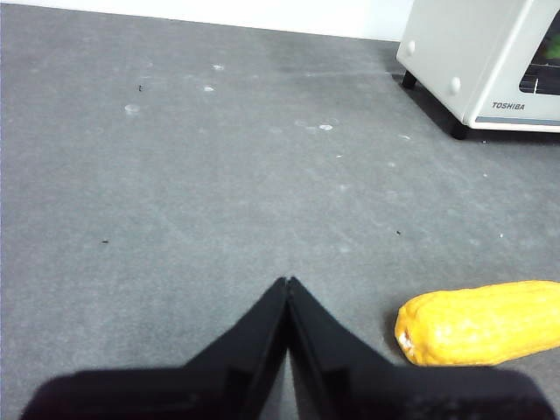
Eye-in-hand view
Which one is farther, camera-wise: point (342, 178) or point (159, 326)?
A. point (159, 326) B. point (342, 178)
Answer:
B. point (342, 178)
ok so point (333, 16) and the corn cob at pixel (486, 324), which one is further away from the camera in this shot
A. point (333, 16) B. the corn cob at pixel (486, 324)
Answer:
A. point (333, 16)
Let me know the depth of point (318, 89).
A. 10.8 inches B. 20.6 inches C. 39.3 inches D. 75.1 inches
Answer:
B. 20.6 inches
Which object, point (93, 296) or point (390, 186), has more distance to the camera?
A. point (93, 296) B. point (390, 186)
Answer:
B. point (390, 186)
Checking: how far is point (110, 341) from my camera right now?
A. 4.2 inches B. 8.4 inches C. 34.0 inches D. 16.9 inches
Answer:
B. 8.4 inches
